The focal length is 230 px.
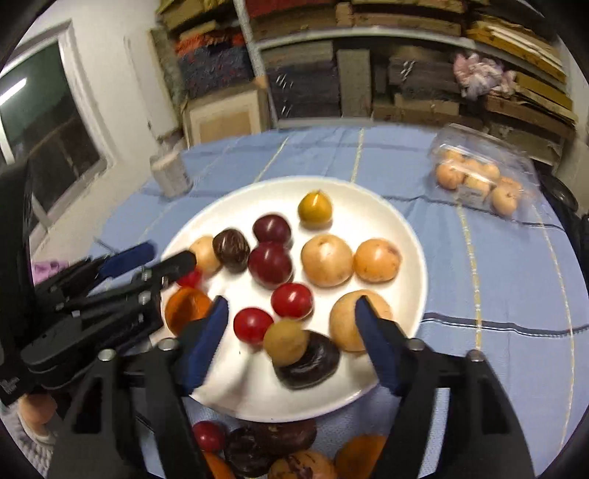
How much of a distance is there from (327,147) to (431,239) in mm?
270

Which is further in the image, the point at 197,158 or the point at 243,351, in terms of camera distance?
the point at 197,158

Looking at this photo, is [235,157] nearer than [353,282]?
No

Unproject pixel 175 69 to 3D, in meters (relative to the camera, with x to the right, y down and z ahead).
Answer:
(-0.798, -1.195, 1.065)

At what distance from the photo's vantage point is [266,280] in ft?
0.62

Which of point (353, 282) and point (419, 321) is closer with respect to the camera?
point (419, 321)

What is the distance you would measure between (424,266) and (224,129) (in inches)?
53.32

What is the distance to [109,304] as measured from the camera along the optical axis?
3.27 inches

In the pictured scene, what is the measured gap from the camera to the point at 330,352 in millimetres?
132

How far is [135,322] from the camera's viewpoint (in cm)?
8.3

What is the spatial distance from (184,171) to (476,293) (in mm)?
476

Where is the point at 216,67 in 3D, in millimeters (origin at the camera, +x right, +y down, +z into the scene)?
(-471, -1105, 1060)

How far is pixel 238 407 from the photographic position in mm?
114

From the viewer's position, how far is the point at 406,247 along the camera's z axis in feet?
0.58

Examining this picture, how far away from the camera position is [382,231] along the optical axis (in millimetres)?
207

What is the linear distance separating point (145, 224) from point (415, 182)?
1.479ft

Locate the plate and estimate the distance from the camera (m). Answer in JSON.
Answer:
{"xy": [368, 206], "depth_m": 0.224}

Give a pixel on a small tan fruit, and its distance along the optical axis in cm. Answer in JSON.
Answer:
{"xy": [286, 343], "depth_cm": 12.1}

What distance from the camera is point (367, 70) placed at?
84.6 centimetres

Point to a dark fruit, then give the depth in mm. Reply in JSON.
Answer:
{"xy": [313, 363], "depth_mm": 128}
